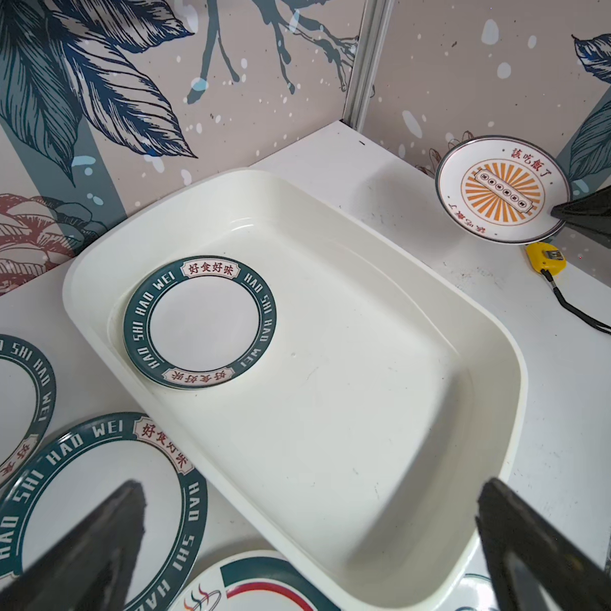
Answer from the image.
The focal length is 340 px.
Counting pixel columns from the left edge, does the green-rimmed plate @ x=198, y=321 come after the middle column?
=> No
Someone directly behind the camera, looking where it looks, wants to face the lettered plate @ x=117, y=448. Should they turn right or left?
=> Left
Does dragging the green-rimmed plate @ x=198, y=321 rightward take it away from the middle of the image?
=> No
